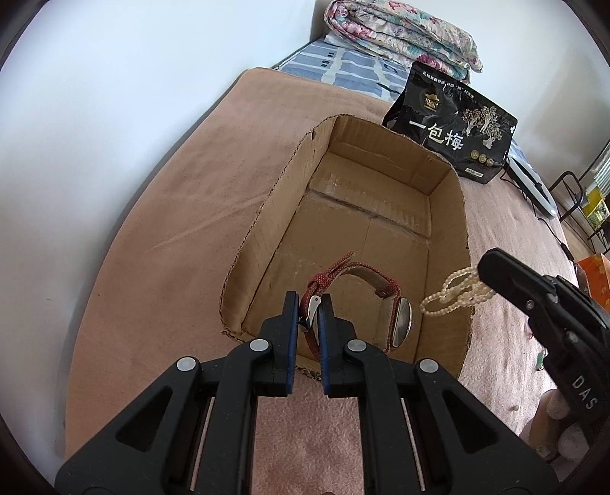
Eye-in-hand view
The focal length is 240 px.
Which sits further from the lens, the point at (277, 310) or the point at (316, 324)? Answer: The point at (277, 310).
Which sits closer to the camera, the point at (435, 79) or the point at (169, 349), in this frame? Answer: The point at (169, 349).
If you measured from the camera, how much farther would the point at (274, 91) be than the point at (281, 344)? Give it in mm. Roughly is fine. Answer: 289 mm.
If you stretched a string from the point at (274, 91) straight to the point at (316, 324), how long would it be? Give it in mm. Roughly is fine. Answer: 417 mm.
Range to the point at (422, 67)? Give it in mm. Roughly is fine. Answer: 237 mm.
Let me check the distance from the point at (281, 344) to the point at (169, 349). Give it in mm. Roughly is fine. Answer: 139 mm.
